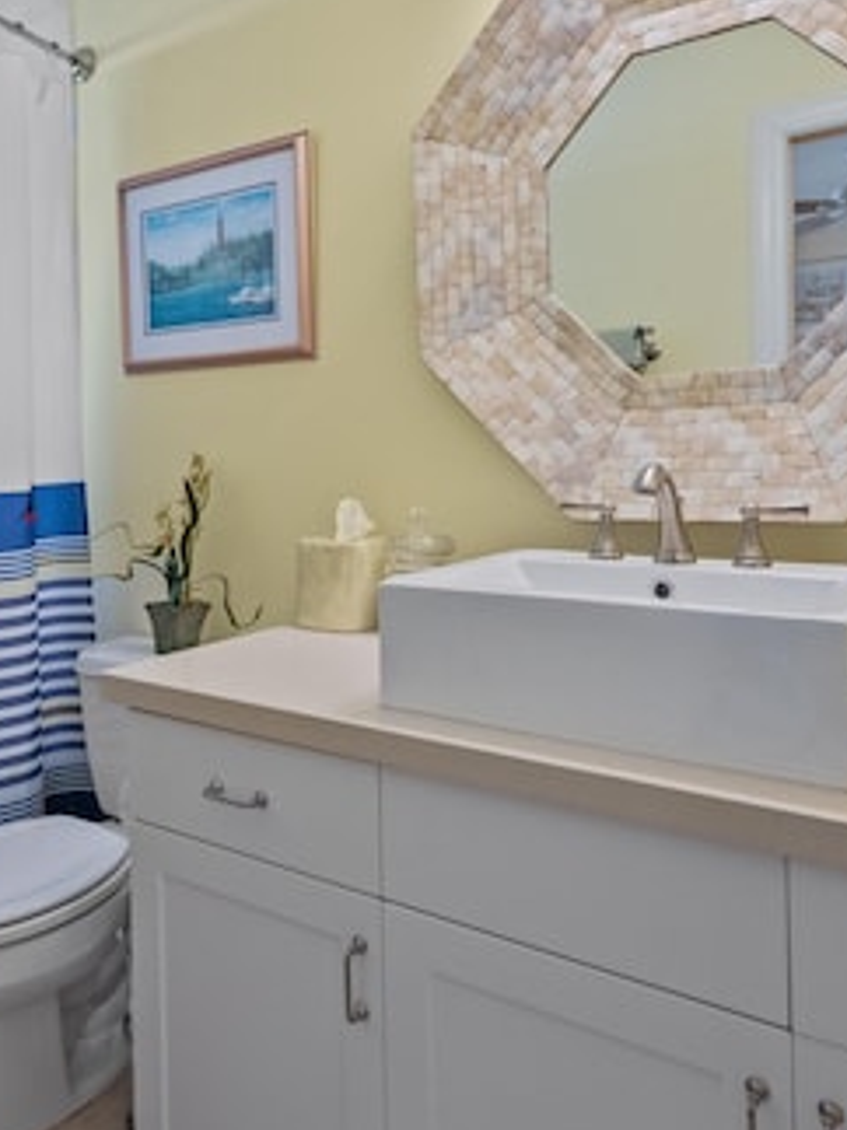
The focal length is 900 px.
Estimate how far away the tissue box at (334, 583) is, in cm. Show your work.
Opposite edges: (340, 539), (340, 632)
True size ≈ 16.5 cm
Size in pixels = 632 - 539 = 93 px
Depth = focal length · true size / size in pixels = 900 · 16.5 / 93 = 159.7 cm
